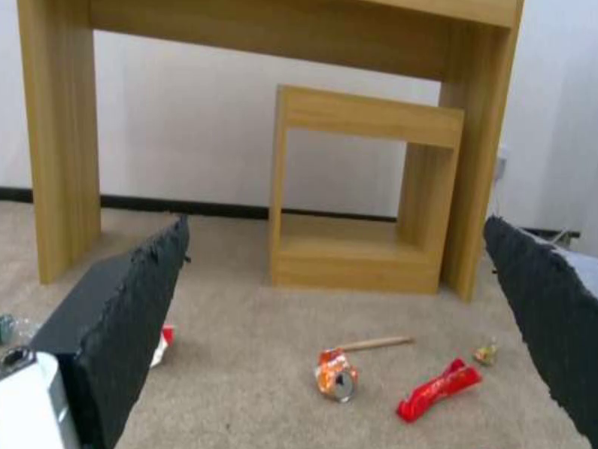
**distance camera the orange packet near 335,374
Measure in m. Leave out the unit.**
0.76

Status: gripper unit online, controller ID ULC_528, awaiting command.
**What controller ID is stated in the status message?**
The controller ID is ULC_528.

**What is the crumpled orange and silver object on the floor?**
A crushed drink can

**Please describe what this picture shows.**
The picture shows a carpeted floor with pieces of litter scattered on it in front of light wooden furniture, viewed between two dark gripper fingers.

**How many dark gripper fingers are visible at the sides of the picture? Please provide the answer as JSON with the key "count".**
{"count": 2}

